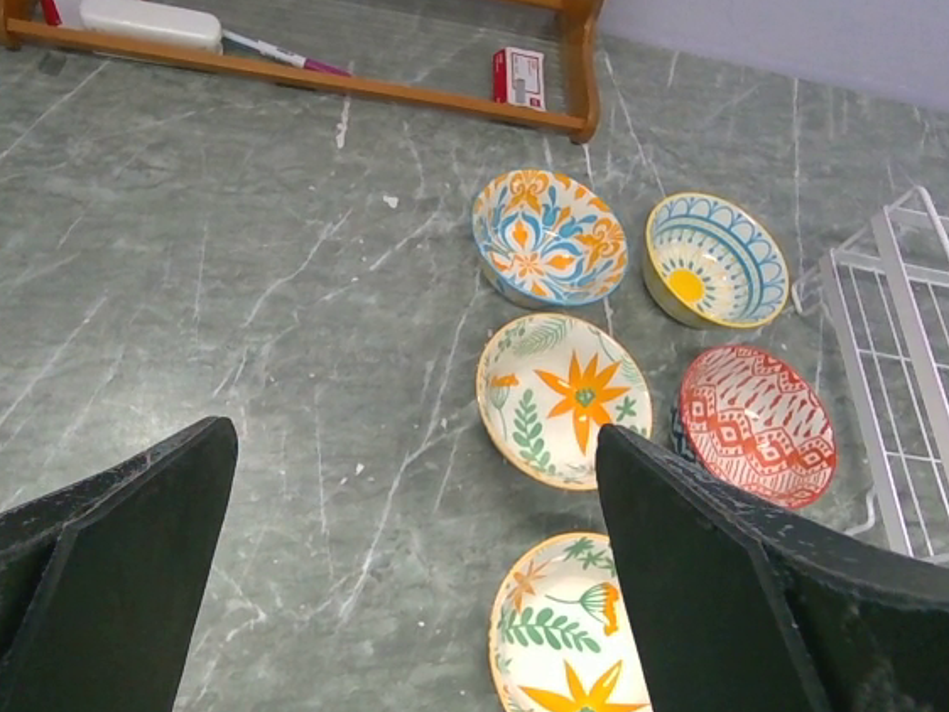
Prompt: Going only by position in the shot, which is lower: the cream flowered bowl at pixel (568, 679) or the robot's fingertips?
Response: the cream flowered bowl at pixel (568, 679)

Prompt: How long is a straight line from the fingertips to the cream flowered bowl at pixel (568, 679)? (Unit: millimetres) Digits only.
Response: 310

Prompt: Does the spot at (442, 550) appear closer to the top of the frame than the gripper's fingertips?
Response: no

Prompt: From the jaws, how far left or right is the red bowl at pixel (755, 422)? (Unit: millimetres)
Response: right: 248

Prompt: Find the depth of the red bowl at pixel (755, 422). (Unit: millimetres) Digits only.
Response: 491

